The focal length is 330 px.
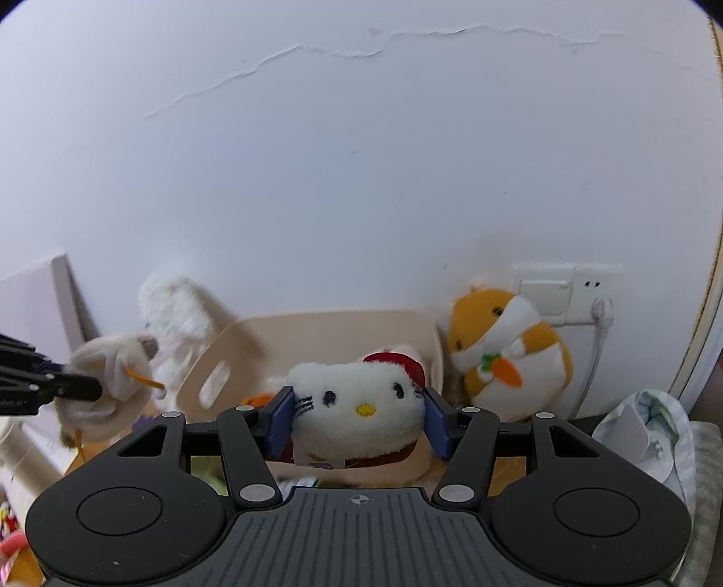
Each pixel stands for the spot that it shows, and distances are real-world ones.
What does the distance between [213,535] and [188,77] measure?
46.2cm

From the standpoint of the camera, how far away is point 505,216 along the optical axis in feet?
1.138

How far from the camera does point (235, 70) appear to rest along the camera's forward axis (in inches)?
11.77

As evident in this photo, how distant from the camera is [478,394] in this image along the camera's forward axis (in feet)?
1.197

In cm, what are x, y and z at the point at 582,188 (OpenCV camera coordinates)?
(26.0, -14.8, 30.8)

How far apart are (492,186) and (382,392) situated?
30.5 cm

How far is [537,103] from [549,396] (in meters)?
0.324

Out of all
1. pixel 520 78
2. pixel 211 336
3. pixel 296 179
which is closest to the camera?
pixel 520 78

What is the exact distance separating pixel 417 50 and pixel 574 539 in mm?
387

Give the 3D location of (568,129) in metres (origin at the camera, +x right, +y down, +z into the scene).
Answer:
(0.232, -0.205, 0.277)

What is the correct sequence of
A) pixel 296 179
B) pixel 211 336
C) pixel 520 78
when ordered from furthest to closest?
pixel 211 336
pixel 296 179
pixel 520 78

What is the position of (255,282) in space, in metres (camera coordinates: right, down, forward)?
(-0.140, -0.047, 0.452)

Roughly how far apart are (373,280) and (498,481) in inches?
11.05

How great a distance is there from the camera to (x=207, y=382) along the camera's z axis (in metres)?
0.405

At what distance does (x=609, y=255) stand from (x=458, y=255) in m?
0.207

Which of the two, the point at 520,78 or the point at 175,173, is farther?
the point at 175,173

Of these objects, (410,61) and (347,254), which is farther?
(347,254)

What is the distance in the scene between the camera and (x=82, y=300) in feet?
1.790

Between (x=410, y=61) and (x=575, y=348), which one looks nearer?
(x=410, y=61)

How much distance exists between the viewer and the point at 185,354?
0.408m

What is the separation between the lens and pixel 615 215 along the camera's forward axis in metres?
0.312

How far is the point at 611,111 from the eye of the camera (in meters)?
0.250

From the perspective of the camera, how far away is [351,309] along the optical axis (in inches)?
17.63
